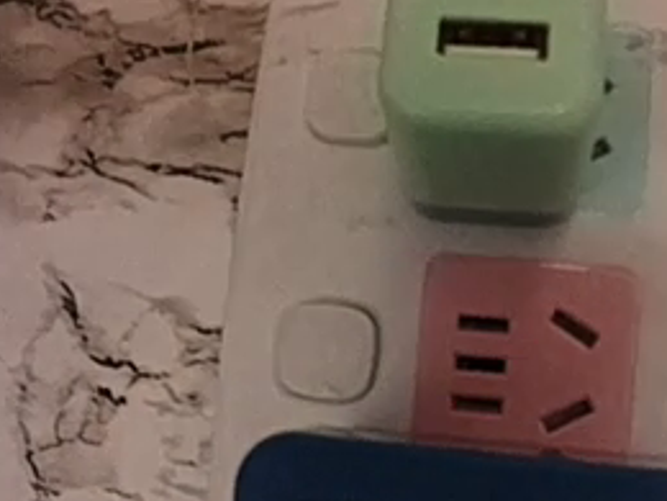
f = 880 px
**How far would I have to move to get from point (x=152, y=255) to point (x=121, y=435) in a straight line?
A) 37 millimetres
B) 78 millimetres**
A

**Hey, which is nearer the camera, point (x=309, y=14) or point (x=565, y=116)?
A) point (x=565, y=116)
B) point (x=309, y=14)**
A

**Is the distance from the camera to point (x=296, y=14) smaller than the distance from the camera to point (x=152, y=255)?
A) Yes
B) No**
A

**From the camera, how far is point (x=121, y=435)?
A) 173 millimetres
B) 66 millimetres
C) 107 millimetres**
A

